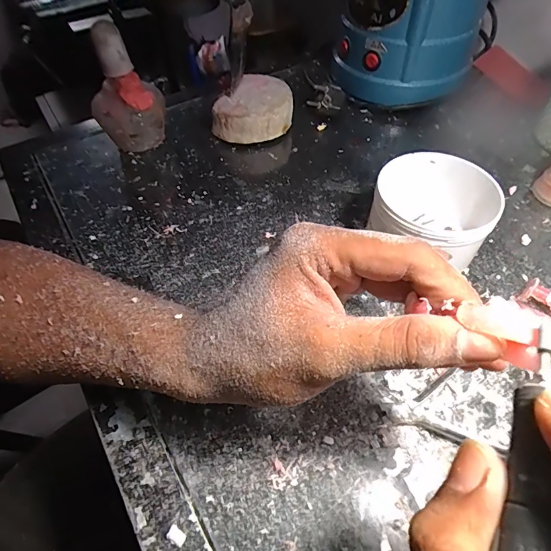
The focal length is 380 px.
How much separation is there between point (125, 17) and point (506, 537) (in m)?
0.905

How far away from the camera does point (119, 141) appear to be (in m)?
0.437

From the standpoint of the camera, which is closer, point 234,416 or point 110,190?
point 234,416

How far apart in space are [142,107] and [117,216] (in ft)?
0.397

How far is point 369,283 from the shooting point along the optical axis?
0.177m

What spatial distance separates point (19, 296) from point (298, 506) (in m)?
0.207

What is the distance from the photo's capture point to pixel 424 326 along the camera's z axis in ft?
0.457

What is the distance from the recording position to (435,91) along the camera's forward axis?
0.475 m

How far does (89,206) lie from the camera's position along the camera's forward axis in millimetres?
380

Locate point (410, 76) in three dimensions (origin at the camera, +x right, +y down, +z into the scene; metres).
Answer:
(0.156, -0.230, 0.443)

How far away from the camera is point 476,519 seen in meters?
0.102

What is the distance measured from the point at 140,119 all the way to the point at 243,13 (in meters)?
0.147

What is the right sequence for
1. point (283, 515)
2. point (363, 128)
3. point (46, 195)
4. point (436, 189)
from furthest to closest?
point (363, 128)
point (46, 195)
point (436, 189)
point (283, 515)

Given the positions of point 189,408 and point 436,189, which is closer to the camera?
point 189,408

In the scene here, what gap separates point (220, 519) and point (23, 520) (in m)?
0.318

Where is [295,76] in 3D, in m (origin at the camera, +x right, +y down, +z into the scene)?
(0.028, -0.274, 0.528)

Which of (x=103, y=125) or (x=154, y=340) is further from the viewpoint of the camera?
(x=103, y=125)

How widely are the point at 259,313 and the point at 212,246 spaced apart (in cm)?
19.2

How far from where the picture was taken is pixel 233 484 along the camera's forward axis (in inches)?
8.91

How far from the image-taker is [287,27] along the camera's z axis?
1.056m

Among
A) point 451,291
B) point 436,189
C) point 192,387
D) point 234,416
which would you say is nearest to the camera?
point 451,291

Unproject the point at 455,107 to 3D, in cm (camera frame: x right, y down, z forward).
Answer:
(22.6, -21.1, 48.2)

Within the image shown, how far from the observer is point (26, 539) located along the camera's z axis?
0.387m
